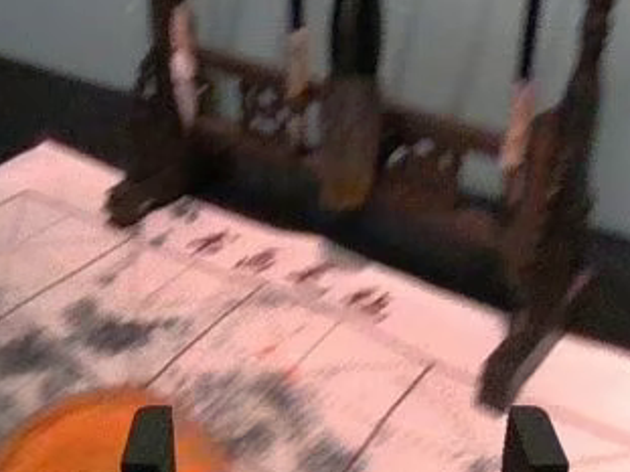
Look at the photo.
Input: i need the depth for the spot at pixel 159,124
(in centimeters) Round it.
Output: ~47 centimeters
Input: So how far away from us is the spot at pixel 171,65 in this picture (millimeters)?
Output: ~448 millimeters
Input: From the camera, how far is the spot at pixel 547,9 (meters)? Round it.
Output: ~0.44 meters
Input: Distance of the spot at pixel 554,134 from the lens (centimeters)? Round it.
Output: ~33 centimeters
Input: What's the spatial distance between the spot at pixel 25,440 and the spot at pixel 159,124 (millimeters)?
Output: ~218 millimeters
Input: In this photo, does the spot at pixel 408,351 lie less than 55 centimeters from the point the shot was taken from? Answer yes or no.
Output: yes
